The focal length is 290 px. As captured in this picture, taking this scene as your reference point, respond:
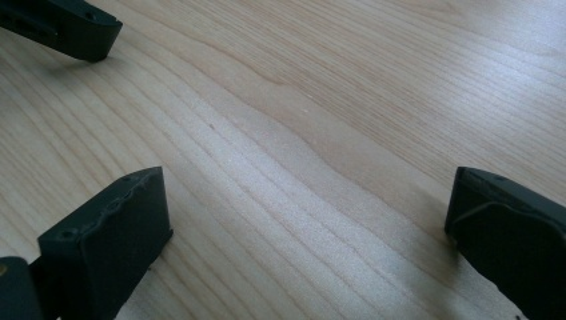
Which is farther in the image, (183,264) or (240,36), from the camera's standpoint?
(240,36)

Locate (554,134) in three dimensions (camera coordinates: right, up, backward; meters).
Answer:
(0.111, 0.010, -0.118)

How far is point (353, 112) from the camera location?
0.126 meters

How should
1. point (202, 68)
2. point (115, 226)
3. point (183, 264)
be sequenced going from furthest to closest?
point (202, 68), point (183, 264), point (115, 226)

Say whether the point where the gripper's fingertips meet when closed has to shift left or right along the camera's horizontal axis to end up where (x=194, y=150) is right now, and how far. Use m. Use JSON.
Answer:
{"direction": "left", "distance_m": 0.045}

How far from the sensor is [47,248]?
0.054 m

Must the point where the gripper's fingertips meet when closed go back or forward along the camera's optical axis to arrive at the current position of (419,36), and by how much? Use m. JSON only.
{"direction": "forward", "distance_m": 0.032}

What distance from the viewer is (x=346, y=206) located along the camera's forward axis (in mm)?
108

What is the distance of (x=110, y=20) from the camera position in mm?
127

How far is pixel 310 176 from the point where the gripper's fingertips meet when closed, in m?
0.002

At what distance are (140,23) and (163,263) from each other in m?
0.128

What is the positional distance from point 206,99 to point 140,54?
0.047 metres

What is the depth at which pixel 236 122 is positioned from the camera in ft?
0.412

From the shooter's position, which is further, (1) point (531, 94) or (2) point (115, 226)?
(1) point (531, 94)

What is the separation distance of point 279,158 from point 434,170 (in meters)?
0.061

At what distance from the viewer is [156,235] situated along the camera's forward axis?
81mm

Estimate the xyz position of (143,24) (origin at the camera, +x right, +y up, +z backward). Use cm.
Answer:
(-7.5, 7.3, -15.5)

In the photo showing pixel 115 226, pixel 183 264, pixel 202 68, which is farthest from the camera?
pixel 202 68

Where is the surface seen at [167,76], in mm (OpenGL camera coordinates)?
(-55, 40, -138)

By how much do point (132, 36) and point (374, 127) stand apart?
0.431 ft

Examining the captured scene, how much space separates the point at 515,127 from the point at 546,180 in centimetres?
2.4

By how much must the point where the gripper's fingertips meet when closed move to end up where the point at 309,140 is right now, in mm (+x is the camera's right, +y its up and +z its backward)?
(2, 14, -8)

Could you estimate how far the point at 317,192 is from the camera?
4.34 inches

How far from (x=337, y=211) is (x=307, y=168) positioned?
2.0 centimetres

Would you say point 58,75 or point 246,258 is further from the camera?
point 58,75

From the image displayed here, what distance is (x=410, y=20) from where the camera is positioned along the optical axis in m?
0.150

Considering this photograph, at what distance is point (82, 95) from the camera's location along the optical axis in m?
0.135
